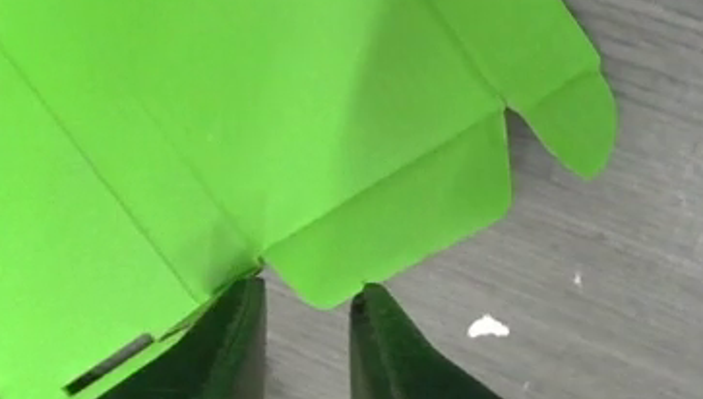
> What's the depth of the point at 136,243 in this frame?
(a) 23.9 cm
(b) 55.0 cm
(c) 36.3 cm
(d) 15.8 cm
a
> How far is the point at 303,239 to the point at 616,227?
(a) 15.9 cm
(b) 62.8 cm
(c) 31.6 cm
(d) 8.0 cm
d
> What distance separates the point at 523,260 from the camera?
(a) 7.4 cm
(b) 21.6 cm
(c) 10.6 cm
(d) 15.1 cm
b
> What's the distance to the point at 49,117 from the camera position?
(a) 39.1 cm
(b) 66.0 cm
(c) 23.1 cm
c
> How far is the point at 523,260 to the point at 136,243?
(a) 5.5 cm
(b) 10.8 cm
b
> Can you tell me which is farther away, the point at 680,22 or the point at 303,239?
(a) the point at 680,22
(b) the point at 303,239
b
